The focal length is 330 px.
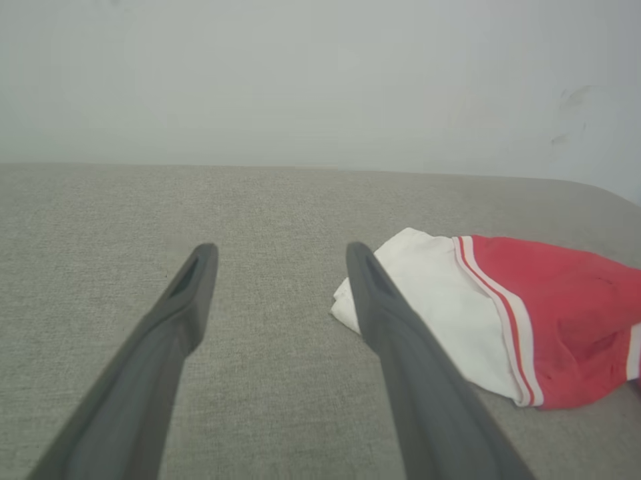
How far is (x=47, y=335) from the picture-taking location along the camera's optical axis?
0.182 meters

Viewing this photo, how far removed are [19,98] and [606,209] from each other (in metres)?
0.885

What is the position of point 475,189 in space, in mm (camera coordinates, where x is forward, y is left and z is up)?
(465, -213, 71)

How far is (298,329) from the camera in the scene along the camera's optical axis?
22.0 centimetres

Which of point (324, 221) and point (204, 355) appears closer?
point (204, 355)

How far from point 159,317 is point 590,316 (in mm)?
251

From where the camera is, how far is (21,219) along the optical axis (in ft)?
0.846

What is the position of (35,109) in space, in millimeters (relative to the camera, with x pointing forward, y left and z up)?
(444, 434, 200)

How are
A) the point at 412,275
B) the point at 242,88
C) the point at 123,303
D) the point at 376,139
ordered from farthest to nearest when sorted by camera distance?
the point at 376,139, the point at 242,88, the point at 412,275, the point at 123,303

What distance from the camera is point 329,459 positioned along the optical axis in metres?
0.168

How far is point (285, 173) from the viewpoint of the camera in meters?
0.423

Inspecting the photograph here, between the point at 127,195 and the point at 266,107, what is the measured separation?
298mm

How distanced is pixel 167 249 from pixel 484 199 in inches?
15.12

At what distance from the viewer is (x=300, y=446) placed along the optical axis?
0.169 meters

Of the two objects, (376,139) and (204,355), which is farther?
(376,139)

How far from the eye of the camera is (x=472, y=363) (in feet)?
0.717

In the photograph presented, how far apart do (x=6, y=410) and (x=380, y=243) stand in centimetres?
28.2

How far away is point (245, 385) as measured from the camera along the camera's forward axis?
0.185m

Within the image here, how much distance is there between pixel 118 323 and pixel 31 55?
1.543 ft

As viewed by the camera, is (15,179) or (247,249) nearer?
(247,249)

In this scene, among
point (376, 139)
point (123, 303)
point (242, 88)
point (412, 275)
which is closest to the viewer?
point (123, 303)

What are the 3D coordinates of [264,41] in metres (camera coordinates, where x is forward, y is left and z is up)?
(0.473, 0.084, 0.300)

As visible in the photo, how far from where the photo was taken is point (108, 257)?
0.784 ft
